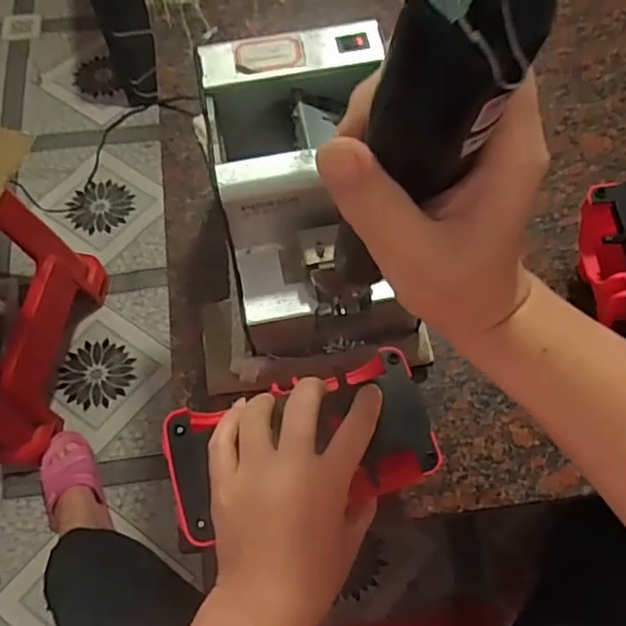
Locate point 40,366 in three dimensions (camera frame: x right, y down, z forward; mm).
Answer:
(-465, 91, 1067)

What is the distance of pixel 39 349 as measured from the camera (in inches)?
41.57

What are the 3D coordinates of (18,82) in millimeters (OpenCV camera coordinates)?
(-739, -579, 1572)

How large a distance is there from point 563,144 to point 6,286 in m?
1.15

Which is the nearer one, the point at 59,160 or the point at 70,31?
the point at 59,160

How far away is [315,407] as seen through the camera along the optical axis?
0.35m

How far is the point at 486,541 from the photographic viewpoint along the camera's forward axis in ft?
3.51

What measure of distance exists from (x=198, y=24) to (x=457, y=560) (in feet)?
2.97

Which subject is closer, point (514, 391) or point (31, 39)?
point (514, 391)

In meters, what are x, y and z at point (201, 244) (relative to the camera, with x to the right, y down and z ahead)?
(-0.094, -0.058, 0.528)

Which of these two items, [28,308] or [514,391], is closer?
[514,391]

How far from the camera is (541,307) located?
0.26 m

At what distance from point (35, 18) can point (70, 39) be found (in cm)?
12.7

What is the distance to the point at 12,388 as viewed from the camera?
1.02 metres

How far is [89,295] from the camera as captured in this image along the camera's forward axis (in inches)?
48.67

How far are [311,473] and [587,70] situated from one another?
478 mm

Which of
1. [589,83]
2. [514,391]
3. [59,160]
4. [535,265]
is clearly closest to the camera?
[514,391]

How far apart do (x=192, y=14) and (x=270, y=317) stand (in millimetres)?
392

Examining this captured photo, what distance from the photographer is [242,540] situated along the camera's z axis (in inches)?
13.10

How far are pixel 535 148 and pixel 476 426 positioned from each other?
0.929 feet

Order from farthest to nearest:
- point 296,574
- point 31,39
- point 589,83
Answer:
1. point 31,39
2. point 589,83
3. point 296,574

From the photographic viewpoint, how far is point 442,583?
1046 millimetres

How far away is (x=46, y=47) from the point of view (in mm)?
1619
